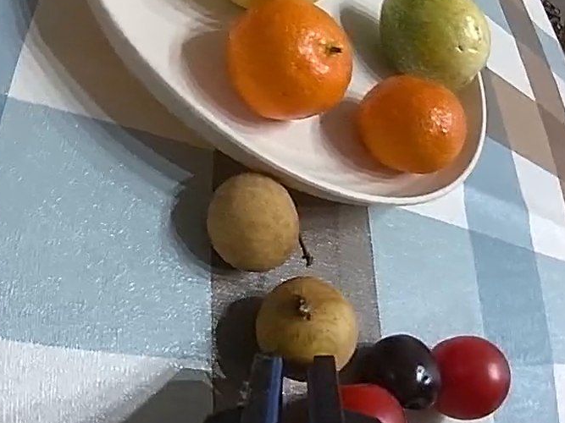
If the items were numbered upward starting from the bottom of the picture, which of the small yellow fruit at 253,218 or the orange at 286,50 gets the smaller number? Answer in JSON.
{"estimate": "the small yellow fruit"}
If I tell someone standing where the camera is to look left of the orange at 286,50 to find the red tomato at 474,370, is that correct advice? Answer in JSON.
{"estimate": "no"}
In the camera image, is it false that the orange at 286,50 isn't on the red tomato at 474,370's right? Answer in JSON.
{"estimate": "no"}
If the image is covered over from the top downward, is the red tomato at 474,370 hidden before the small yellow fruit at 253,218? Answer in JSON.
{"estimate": "no"}
